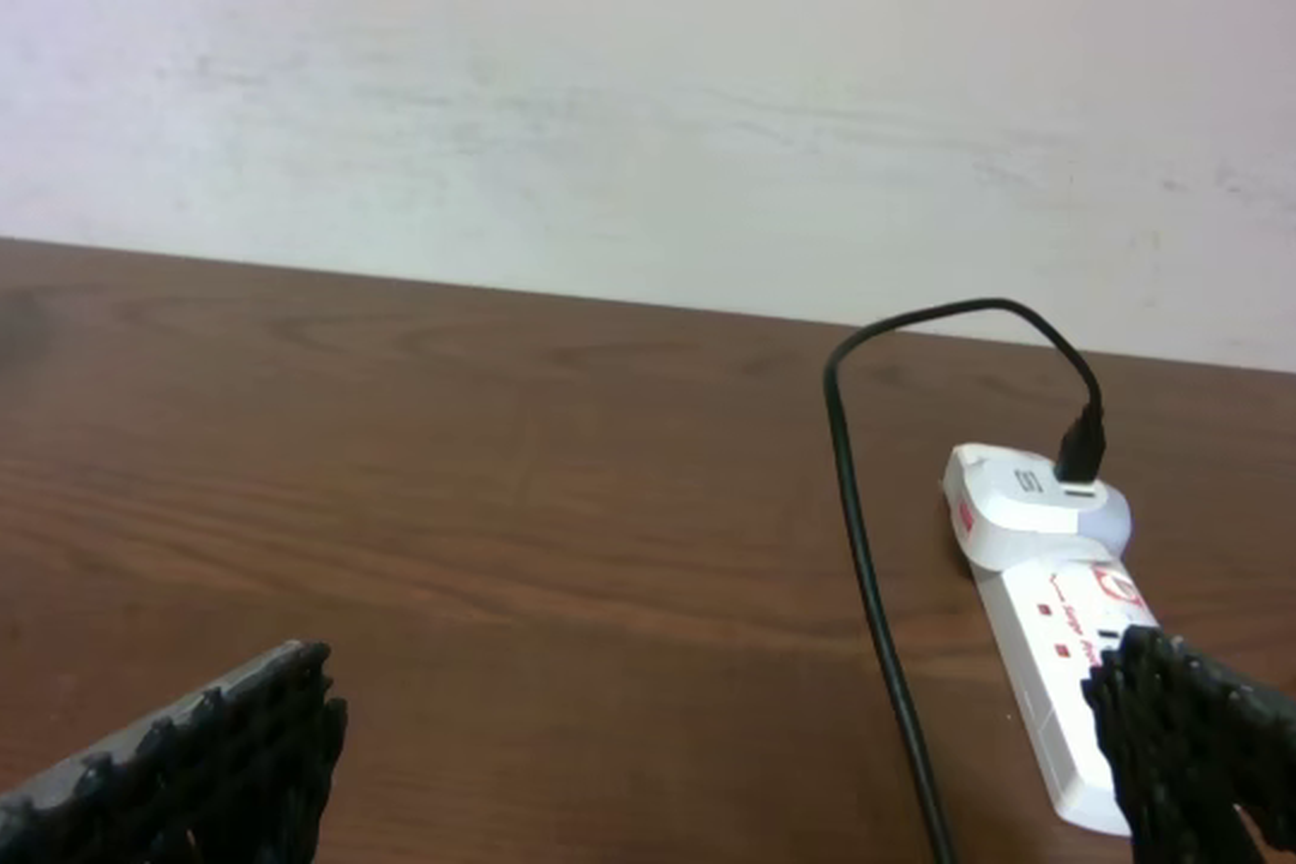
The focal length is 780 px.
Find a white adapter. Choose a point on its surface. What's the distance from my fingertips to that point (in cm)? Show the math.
Where the fingertips would meet: at (694, 714), depth ≈ 9.5 cm
White adapter: at (1042, 529), depth ≈ 32.5 cm
Forward = object depth - fingertip depth = 32.5 - 9.5 = 23.0 cm
Right of the fingertips ≈ 14.5 cm
Down from the fingertips ≈ 0.7 cm
Distance = √(forward² + right² + down²) = √(23.0² + 14.5² + 0.7²) = 27.2 cm
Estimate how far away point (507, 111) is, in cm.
55.5
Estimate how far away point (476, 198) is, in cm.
59.0
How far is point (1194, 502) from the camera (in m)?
0.43
